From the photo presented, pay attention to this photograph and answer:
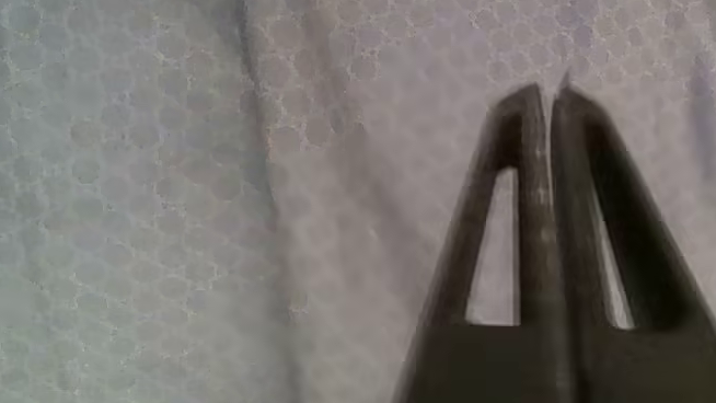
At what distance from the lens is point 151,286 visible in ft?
0.645

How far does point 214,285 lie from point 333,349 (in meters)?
0.036

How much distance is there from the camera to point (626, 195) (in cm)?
9.4

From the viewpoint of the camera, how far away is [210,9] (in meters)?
0.187

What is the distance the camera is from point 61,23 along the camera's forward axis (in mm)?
182

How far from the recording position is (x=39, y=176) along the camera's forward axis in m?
0.187

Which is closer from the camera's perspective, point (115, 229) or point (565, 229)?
point (565, 229)

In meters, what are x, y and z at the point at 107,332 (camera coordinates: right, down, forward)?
(-0.062, 0.033, 0.199)

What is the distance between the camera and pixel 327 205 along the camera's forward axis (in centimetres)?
18.6

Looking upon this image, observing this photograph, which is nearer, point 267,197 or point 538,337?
point 538,337

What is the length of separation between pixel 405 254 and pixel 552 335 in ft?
0.381

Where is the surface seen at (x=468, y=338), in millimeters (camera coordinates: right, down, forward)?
(12, 15, 80)

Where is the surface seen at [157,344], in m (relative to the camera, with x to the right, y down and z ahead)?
(-0.051, 0.037, 0.202)

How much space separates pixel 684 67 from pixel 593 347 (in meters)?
0.170

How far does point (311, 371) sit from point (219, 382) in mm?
30

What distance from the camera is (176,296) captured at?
0.198 metres

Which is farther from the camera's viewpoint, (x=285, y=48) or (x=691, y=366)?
(x=285, y=48)

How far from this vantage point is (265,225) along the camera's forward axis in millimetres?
194

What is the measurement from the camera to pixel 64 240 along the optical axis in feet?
0.628

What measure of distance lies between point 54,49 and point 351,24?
7.1cm

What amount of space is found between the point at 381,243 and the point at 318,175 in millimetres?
25
